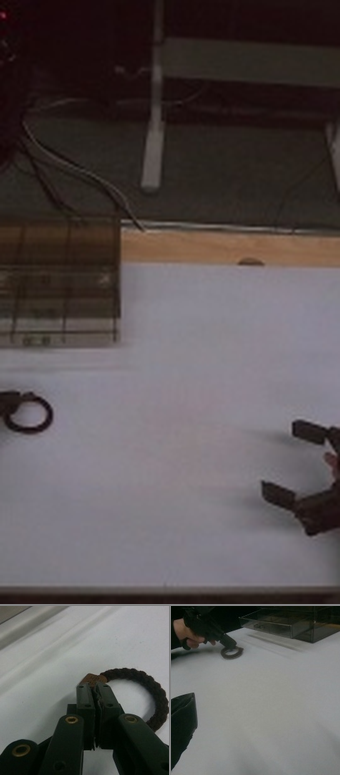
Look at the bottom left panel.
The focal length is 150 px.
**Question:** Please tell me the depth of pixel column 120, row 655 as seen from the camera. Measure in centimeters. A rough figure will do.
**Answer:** 14 centimeters.

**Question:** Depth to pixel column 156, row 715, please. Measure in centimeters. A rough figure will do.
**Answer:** 10 centimeters.

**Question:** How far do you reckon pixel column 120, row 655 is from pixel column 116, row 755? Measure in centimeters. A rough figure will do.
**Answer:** 9 centimeters.

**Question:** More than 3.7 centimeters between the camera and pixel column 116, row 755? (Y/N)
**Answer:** Y.

